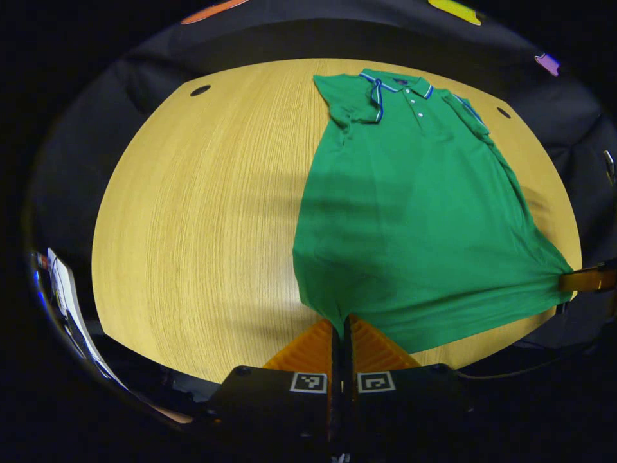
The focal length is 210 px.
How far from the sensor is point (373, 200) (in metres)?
0.21

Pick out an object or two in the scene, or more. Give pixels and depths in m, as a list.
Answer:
- bench [204,218]: 0.228 m
- green polo shirt [412,212]: 0.204 m

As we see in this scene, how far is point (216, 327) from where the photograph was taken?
0.19 m

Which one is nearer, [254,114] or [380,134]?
[380,134]

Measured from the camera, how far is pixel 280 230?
21.7cm

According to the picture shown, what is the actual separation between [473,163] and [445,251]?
177mm

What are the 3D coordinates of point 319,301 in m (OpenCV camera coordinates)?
(0.009, 0.076, 0.186)

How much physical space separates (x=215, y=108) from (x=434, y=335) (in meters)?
0.54

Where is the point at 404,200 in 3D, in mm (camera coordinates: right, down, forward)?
(106, -40, 210)

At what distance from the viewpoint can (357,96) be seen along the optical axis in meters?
0.28

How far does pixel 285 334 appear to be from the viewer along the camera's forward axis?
18.5 cm

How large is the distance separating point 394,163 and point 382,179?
35 millimetres

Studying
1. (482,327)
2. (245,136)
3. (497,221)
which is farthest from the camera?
(245,136)

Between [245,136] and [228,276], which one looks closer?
[228,276]

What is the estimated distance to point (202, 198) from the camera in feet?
0.78

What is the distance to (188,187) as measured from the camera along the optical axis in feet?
0.80

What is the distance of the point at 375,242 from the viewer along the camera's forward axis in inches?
7.80
